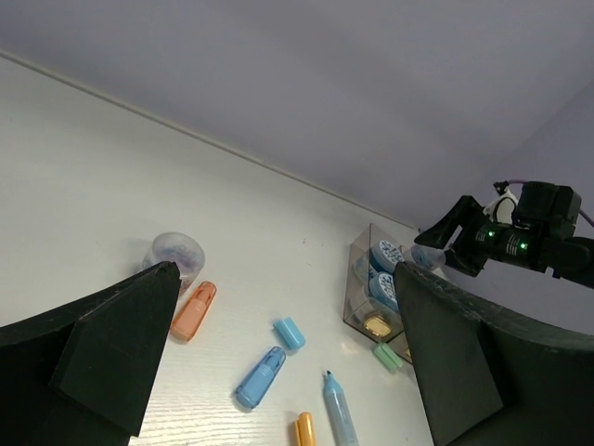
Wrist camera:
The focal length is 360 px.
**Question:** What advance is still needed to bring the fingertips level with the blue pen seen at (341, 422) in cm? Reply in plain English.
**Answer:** About 0.6 cm, forward only.

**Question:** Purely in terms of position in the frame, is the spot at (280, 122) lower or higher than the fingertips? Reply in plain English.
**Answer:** In the frame, the spot at (280, 122) appears higher than the fingertips.

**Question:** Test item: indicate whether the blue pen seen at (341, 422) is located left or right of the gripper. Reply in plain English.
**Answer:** The answer is right.

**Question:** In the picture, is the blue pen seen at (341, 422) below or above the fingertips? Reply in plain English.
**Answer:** In the picture, the blue pen seen at (341, 422) is below the fingertips.

